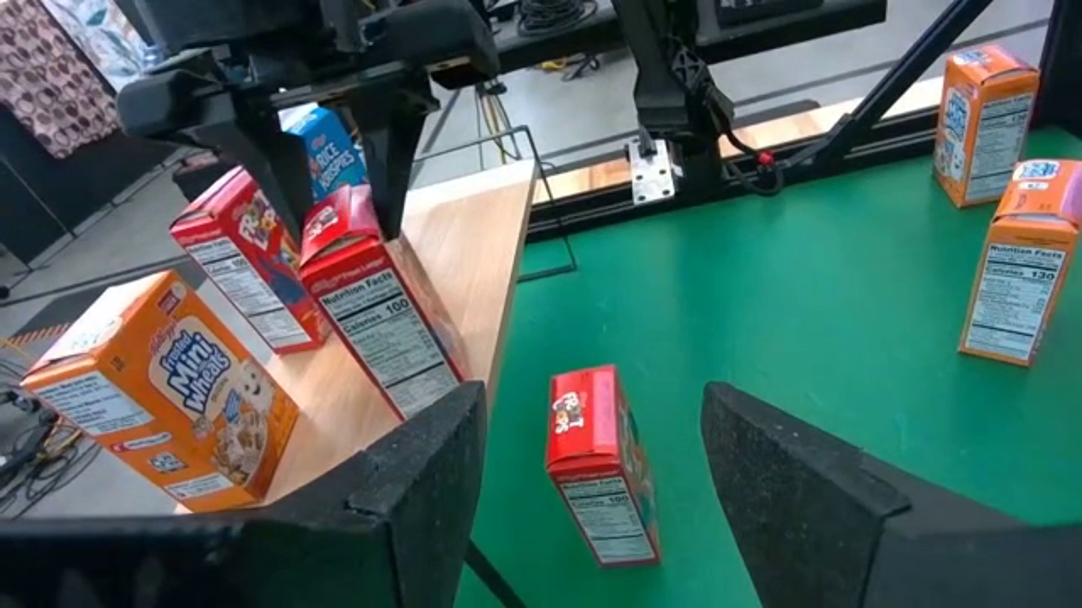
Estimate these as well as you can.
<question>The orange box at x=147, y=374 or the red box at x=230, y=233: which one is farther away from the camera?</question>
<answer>The red box.</answer>
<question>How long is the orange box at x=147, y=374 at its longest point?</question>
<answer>13.1 cm.</answer>
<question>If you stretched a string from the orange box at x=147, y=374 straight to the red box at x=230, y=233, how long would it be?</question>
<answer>12.1 cm.</answer>
